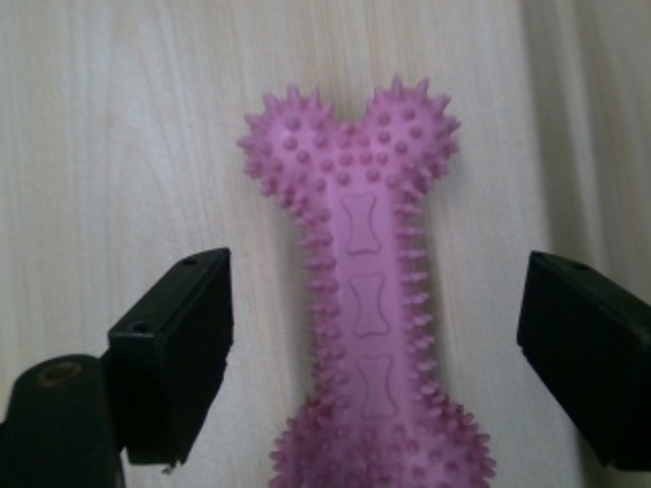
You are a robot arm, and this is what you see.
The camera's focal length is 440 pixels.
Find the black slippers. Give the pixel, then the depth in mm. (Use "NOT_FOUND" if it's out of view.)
NOT_FOUND
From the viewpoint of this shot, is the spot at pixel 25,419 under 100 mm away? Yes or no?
yes
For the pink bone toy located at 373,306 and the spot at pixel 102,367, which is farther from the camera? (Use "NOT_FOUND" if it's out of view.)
the pink bone toy located at 373,306
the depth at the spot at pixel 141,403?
roughly 69 mm
